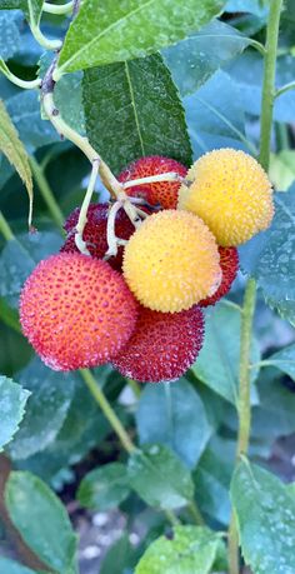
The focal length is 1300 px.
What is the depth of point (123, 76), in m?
0.295
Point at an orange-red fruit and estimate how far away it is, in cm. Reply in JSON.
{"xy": [76, 312], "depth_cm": 25.4}
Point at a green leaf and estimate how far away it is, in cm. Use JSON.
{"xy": [135, 113], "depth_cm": 29.6}
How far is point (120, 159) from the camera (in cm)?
29.5
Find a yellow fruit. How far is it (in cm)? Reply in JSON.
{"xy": [171, 261], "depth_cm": 25.1}
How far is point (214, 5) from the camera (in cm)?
23.8
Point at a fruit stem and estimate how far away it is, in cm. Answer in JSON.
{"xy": [89, 155], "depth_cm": 25.1}
